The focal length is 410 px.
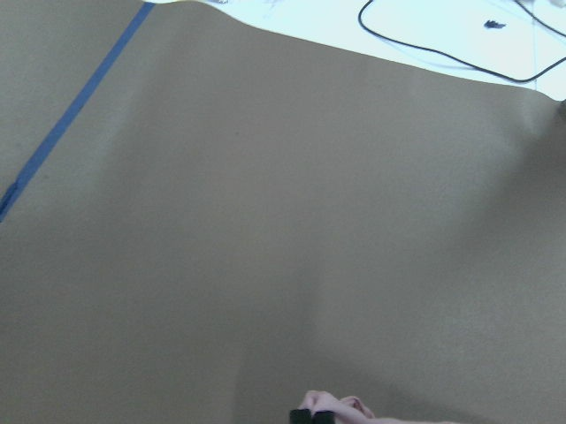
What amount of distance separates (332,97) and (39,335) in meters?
0.257

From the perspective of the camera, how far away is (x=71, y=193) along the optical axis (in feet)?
0.885

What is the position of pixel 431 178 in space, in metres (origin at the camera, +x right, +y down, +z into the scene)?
(0.106, -0.026, 0.296)

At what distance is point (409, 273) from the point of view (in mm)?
259

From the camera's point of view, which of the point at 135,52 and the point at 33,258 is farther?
the point at 135,52

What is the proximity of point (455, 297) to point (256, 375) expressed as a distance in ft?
0.425

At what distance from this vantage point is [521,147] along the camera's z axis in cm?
31.6

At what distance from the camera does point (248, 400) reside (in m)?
0.217

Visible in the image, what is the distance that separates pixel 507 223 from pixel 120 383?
262 millimetres

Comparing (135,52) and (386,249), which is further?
(135,52)

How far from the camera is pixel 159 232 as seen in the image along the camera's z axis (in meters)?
0.260

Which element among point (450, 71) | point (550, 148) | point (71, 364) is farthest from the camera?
point (450, 71)

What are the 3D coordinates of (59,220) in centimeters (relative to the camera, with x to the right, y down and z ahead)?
(-14.1, 0.4, 26.0)

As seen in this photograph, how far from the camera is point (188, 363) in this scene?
224 millimetres

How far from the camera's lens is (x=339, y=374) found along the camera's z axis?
22.7 centimetres

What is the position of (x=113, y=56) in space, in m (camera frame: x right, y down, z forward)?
(-0.137, -0.128, 0.333)

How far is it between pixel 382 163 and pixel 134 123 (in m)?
0.183

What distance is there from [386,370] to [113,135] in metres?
0.239

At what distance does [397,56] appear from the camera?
0.511 metres

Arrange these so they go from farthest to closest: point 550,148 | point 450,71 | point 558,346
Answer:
point 450,71, point 550,148, point 558,346

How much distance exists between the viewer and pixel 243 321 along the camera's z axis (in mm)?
237

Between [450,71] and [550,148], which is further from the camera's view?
[450,71]

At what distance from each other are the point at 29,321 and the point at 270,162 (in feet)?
0.577
